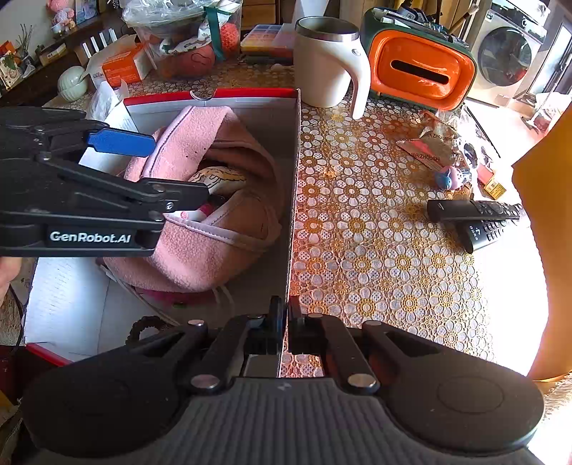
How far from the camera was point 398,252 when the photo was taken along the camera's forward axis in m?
0.252

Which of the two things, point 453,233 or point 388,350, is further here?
point 453,233

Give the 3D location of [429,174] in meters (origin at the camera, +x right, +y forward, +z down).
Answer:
(0.167, 0.287, -0.089)

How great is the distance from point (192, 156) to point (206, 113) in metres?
0.045

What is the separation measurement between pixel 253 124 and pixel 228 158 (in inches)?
1.84

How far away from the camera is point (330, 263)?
250 millimetres

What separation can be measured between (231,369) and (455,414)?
57mm

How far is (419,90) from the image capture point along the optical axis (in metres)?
0.311

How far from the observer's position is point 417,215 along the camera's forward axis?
268 mm

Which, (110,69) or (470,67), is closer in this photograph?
(470,67)

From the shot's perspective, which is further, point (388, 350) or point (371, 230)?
point (371, 230)

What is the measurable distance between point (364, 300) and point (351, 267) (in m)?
0.034

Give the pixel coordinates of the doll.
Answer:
(218, 177)

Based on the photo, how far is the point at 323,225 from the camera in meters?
0.267

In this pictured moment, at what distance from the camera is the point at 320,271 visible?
0.246 m

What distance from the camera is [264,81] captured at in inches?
14.22

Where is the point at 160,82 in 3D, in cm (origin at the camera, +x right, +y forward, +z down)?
(-25.6, 38.2, -31.1)

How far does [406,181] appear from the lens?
0.936ft
